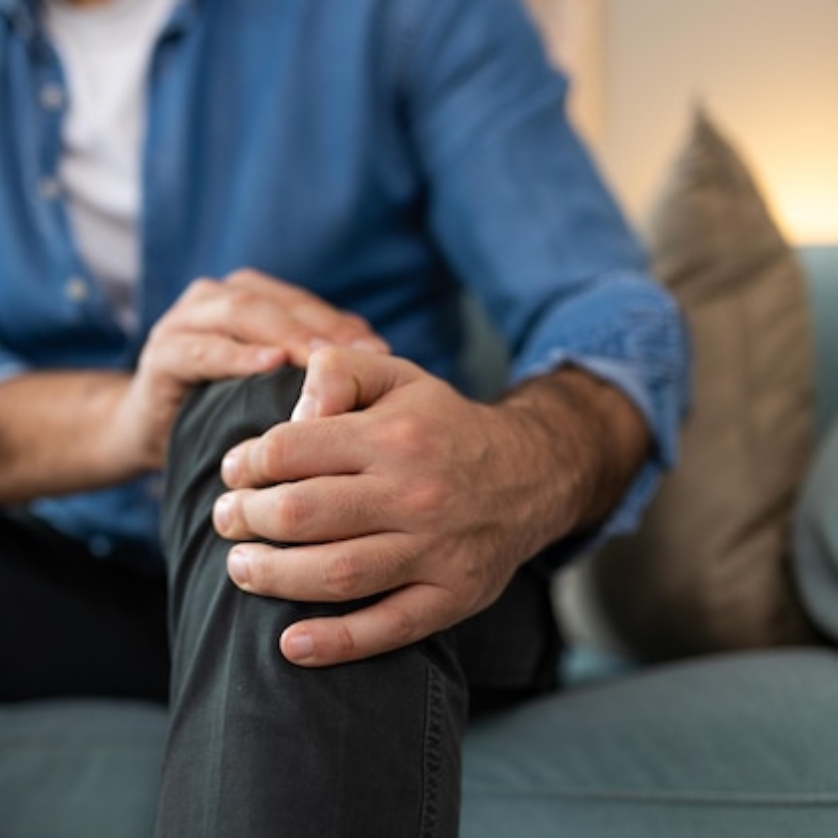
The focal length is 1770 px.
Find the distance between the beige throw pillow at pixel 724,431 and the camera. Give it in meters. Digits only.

1.407

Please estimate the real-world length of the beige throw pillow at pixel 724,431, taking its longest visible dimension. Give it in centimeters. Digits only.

42.0

